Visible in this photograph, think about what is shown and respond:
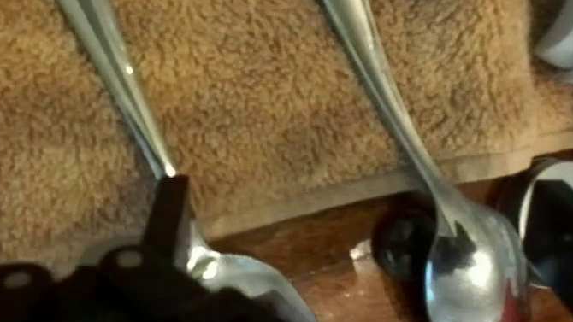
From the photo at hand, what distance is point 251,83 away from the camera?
174 mm

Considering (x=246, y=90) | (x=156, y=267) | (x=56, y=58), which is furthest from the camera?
(x=246, y=90)

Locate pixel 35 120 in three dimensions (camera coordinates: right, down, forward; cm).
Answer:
(-6.2, -1.0, 15.0)

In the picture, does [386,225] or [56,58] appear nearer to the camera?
[56,58]

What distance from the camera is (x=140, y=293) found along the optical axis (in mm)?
105

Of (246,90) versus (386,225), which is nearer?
(246,90)

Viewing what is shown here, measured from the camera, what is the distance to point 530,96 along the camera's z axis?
19.7cm

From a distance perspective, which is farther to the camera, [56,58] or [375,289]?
[375,289]

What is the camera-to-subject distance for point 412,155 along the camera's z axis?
19.3cm

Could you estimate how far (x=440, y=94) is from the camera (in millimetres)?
195

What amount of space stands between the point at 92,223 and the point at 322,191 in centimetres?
6.6

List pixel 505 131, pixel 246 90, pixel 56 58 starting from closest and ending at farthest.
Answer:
1. pixel 56 58
2. pixel 246 90
3. pixel 505 131

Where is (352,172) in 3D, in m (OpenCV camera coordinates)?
(0.019, 0.003, 0.188)

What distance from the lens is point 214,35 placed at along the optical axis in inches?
6.67

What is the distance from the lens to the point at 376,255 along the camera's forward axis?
7.72 inches

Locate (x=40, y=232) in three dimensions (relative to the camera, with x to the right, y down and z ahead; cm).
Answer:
(-6.1, 1.8, 15.2)

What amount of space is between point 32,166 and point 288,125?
70 millimetres

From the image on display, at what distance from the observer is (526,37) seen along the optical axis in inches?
7.91

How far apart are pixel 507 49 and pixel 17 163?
0.466ft

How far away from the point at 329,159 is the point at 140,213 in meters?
0.06

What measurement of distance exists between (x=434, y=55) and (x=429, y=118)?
0.063ft

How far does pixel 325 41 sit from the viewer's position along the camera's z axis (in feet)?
0.60
